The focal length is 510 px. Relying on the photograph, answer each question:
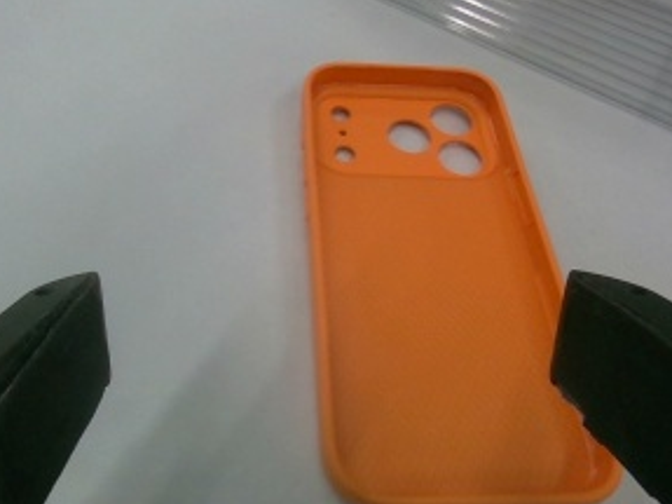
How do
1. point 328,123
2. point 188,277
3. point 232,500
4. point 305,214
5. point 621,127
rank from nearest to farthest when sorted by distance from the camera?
point 232,500 → point 188,277 → point 305,214 → point 328,123 → point 621,127

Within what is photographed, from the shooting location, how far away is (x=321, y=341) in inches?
5.67

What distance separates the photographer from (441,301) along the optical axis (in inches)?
6.36

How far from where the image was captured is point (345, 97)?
0.20m

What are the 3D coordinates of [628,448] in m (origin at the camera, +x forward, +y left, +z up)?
(0.082, -0.044, -0.030)

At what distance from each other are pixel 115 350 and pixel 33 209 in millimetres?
59

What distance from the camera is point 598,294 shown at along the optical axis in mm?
87

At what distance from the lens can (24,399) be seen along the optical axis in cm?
5.6

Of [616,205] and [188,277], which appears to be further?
[616,205]

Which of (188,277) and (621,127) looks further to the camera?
(621,127)

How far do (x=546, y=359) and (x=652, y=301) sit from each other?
0.252 ft

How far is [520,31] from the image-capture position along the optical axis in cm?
25.2

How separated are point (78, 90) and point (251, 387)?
0.14 m

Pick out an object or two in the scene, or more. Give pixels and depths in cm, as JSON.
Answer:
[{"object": "case", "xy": [429, 298], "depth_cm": 16.1}]

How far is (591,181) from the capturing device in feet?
0.67

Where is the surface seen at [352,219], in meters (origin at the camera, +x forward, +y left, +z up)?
(0.172, -0.005, 0.011)

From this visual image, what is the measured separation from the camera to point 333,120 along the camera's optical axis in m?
0.20

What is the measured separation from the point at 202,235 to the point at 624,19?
0.24 metres
